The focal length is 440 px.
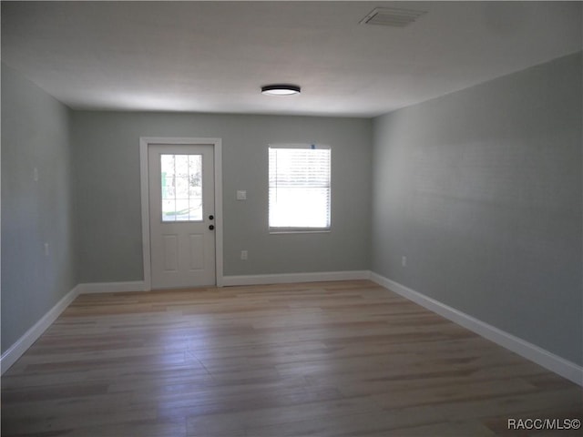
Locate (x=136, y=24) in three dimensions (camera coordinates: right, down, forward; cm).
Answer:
(-88, -110, 248)

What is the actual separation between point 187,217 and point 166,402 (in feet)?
11.0

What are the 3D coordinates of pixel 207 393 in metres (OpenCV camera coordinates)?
(-0.57, 1.18, 2.95)

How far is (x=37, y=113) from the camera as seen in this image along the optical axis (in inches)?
162

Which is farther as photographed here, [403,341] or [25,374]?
[403,341]

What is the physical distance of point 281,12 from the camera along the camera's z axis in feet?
7.58

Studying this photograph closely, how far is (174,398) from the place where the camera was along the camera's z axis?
114 inches

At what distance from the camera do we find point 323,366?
11.1 ft

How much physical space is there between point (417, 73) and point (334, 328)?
2440 mm

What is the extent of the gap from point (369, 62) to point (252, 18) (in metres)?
1.20

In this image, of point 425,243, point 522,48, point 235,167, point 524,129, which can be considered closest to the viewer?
point 522,48

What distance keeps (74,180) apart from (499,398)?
5.09 m

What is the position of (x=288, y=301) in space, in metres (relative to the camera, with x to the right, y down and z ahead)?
(-0.04, 0.99, 5.20)

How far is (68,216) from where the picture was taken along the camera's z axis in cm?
521

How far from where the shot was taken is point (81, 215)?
18.2 ft

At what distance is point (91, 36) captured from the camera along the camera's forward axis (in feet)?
8.84

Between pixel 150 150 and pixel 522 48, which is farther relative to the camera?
pixel 150 150

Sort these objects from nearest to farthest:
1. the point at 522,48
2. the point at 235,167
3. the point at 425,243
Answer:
the point at 522,48 → the point at 425,243 → the point at 235,167

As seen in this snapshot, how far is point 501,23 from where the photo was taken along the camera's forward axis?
8.15 ft

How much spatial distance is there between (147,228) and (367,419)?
4.04 m

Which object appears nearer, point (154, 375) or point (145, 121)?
point (154, 375)

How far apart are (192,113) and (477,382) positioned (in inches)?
176

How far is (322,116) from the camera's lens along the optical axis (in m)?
6.09
